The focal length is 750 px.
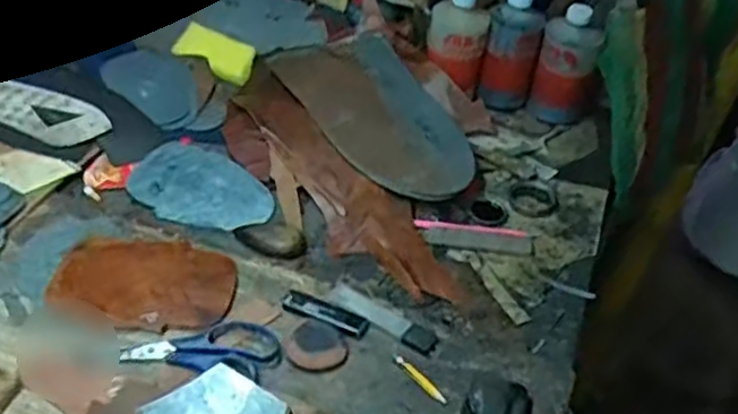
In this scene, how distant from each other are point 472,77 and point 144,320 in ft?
1.75

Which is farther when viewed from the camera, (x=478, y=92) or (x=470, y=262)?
(x=478, y=92)

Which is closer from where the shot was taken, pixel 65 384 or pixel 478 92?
pixel 65 384

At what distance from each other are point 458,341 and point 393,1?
0.54 metres

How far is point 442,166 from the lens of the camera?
2.836ft

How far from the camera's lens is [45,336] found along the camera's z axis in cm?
65.7

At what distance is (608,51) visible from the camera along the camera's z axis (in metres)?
0.90

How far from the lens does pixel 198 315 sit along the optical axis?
0.69m

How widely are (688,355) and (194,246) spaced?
1.28 metres

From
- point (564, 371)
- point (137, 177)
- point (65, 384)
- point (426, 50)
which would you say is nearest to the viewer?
point (65, 384)

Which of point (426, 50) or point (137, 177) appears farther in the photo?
point (426, 50)

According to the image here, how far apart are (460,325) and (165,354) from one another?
271 mm

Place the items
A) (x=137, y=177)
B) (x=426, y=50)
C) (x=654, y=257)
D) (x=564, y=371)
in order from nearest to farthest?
(x=564, y=371) → (x=137, y=177) → (x=426, y=50) → (x=654, y=257)

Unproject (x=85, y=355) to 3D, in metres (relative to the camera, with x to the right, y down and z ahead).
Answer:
(-0.244, 0.128, 0.646)

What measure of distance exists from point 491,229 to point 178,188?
0.35 metres

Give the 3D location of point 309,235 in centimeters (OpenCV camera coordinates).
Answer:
(-6.4, 3.1, 81.4)

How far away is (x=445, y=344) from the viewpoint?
68.4 cm

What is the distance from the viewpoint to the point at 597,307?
1.64 metres

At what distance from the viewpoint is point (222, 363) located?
62.0 cm

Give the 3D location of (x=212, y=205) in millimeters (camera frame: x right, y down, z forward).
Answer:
(-171, -2, 818)

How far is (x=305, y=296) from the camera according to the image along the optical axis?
71.3 cm

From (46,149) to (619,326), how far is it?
4.091 ft

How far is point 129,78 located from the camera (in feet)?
3.14
